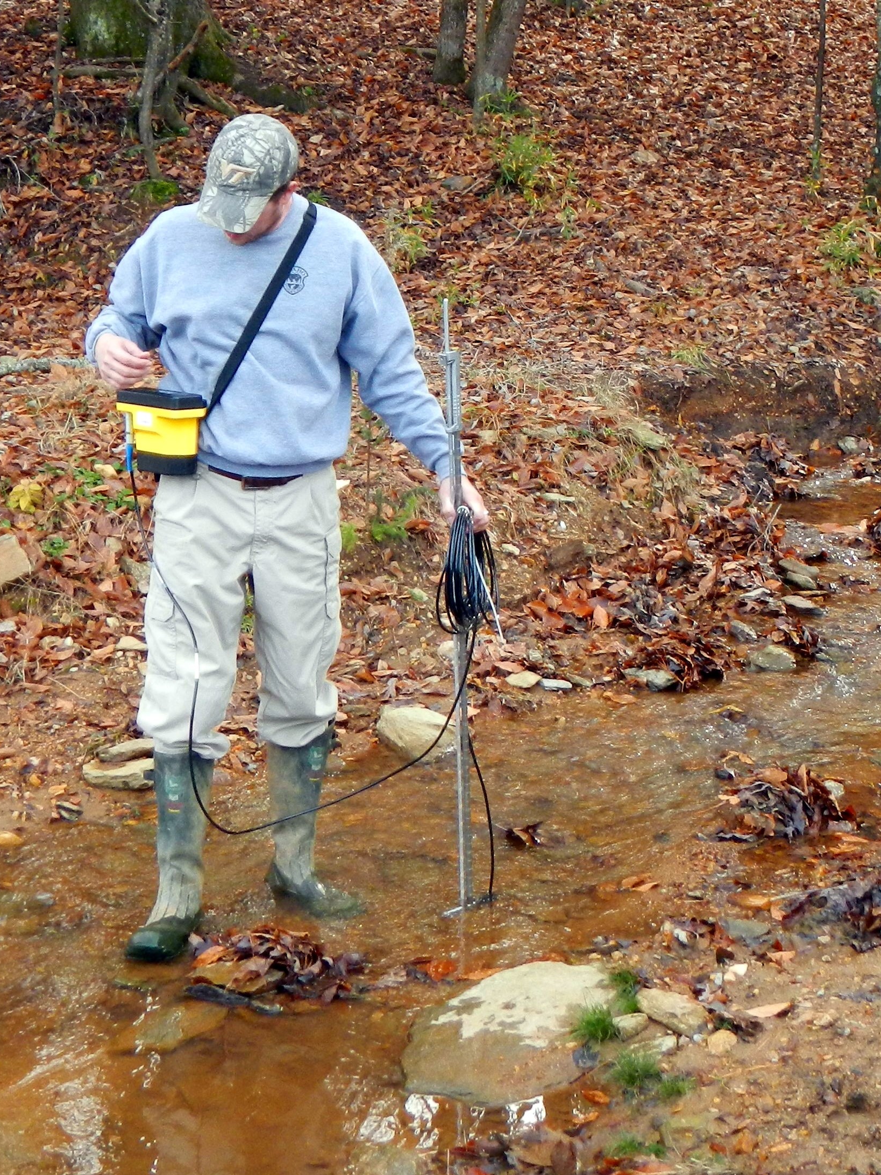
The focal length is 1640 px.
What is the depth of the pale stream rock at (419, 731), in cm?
695.3
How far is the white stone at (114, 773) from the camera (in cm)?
657.4
